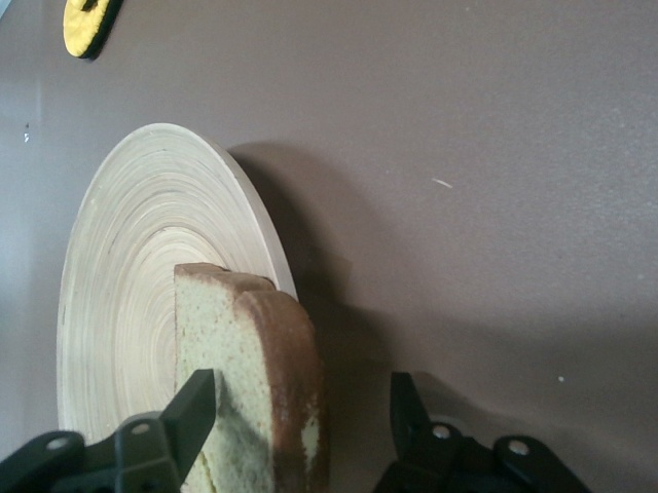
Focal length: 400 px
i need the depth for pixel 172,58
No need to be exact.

31 cm

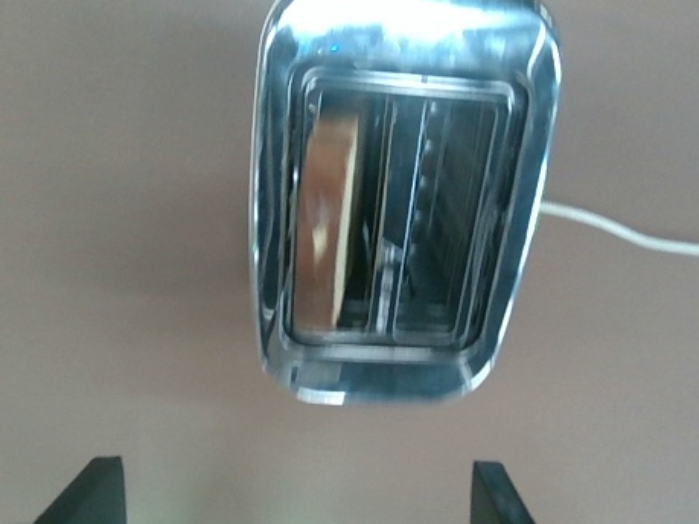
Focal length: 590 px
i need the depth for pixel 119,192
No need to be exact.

50 cm

